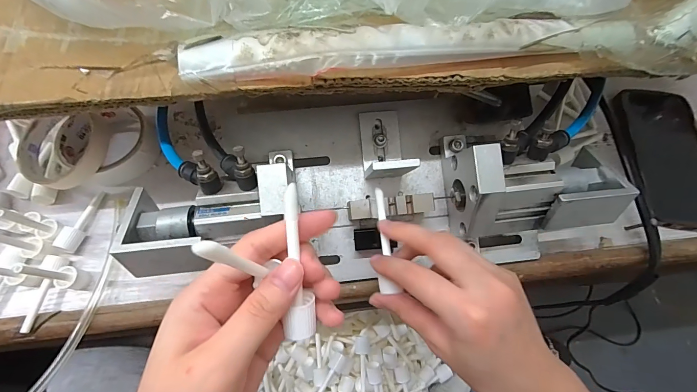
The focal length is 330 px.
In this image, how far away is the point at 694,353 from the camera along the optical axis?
3.251ft

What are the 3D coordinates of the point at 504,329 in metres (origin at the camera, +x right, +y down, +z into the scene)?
(0.087, 0.075, 0.181)

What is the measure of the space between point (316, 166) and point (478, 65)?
15.3 centimetres

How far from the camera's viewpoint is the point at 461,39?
0.211m

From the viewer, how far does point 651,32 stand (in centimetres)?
21.9

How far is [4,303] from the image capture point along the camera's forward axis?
0.963ft

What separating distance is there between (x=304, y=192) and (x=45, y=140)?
27.7cm

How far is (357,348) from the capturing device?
0.408 metres

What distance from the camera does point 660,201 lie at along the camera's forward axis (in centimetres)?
34.8

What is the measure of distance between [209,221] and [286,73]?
0.113 meters

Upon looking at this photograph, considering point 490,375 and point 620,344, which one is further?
point 620,344

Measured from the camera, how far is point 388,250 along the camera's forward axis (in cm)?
25.2

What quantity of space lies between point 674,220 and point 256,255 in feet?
1.365

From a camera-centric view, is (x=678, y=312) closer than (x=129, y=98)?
No

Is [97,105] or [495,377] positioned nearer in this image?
[495,377]

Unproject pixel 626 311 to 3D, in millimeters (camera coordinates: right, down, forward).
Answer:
(854, 355, 998)

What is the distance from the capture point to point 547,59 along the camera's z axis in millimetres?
221

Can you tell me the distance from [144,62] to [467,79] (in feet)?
0.722

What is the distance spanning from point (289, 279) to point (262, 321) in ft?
0.074

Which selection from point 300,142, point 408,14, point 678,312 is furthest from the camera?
point 678,312

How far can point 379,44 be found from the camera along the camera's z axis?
0.683 ft

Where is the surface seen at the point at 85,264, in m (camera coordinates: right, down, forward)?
(-0.253, 0.066, 0.314)

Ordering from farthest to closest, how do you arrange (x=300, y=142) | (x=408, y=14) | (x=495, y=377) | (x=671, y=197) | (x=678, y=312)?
(x=678, y=312)
(x=671, y=197)
(x=300, y=142)
(x=408, y=14)
(x=495, y=377)
